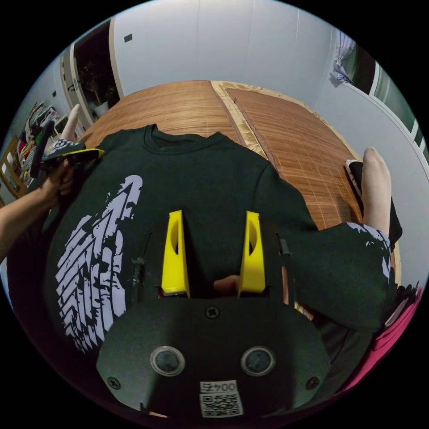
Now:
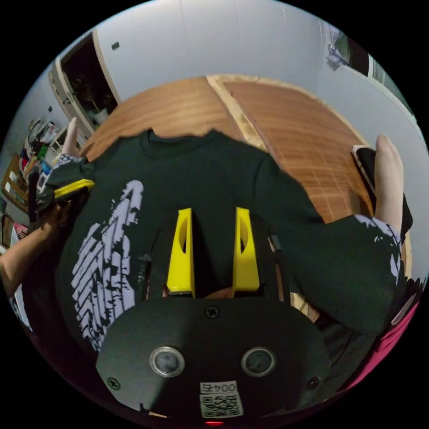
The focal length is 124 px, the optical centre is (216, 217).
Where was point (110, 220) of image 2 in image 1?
[103, 213]
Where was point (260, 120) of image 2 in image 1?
[261, 129]
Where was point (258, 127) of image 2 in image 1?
[258, 135]
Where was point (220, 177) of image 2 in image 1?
[221, 178]
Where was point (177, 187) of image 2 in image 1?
[178, 185]
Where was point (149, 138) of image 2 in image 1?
[153, 133]
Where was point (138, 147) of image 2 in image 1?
[141, 141]
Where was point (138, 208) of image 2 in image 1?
[135, 203]
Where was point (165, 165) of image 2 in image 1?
[166, 162]
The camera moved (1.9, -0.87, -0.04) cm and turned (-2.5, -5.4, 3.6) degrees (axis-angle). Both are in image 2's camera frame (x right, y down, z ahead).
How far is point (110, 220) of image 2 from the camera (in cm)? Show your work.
Match in image 1: (103, 213)
Lens distortion: too large to triangulate
Estimated depth ~ 20.8 cm
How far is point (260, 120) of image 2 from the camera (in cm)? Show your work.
Match in image 1: (261, 129)
Lens distortion: too large to triangulate
Estimated depth ~ 29.7 cm
